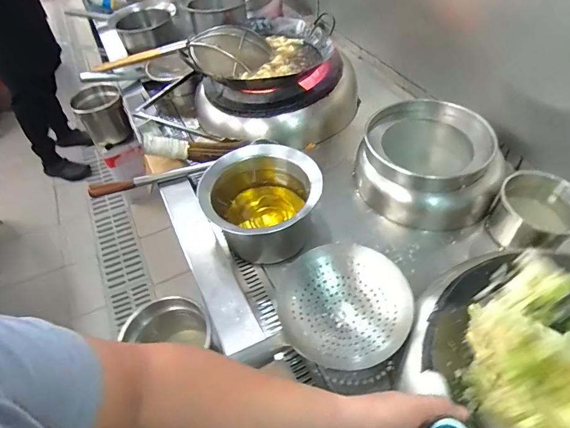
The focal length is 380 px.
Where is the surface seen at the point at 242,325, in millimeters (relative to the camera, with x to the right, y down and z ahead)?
(-81, 216, 733)

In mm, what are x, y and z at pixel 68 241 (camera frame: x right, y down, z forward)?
(-1016, 127, 1795)

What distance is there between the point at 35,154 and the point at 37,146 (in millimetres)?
51

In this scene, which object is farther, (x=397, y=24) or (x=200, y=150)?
(x=397, y=24)

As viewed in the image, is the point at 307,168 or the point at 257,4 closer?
the point at 307,168

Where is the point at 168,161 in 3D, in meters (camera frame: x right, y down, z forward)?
(-0.321, -0.145, 1.038)

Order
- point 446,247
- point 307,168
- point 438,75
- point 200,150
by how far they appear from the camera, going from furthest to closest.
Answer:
point 438,75 → point 200,150 → point 446,247 → point 307,168

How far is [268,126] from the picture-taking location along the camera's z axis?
1111mm

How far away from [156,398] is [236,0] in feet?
4.717

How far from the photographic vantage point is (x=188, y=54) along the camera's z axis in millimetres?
1155

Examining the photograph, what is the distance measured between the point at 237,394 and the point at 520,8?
1.173m

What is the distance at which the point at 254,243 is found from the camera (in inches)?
34.17

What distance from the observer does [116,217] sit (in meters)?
1.887

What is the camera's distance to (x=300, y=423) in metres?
0.374

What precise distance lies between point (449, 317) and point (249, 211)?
49.6 centimetres

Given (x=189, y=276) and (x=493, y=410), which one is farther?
(x=189, y=276)

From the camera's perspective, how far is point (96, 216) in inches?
73.86

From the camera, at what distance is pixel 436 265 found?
0.916 m

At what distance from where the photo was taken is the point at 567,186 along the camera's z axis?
2.549 feet

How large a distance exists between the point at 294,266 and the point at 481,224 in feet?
1.573

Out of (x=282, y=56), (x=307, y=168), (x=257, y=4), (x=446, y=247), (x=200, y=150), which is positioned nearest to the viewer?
(x=307, y=168)

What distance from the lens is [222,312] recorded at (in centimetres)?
74.6

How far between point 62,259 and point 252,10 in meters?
1.420
